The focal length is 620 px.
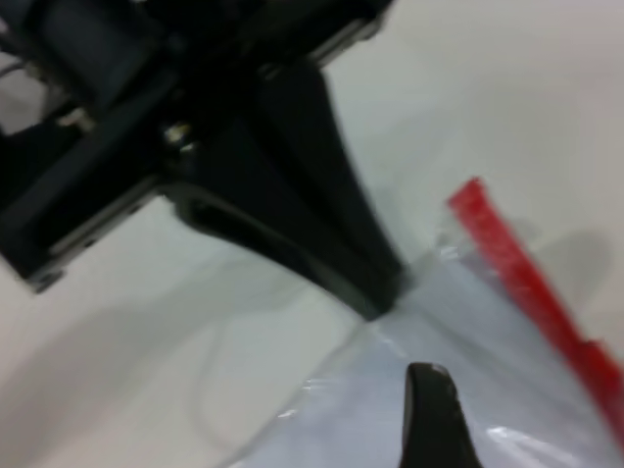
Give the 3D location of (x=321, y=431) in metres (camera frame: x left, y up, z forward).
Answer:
(-0.004, -0.096, 0.302)

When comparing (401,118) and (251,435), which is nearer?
(251,435)

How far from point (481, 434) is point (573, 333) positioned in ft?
0.184

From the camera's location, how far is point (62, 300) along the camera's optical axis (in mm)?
534

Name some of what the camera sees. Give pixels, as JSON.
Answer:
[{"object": "red strip", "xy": [535, 292]}]

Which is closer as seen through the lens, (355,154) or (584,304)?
(584,304)

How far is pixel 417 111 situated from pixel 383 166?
52 millimetres

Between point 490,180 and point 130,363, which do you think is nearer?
point 490,180

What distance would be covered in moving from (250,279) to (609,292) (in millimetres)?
220

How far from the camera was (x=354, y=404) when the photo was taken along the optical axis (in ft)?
0.989

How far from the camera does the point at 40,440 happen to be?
0.420 m

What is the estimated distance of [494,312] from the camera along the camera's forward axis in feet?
0.956

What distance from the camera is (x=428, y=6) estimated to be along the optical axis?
52.6 cm

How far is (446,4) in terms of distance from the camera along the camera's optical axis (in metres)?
0.512

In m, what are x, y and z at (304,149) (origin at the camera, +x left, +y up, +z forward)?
(0.002, 0.024, 0.172)

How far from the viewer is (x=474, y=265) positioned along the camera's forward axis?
1.035 ft

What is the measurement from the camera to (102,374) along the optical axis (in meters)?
0.432

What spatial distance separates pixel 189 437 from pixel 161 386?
0.052 m
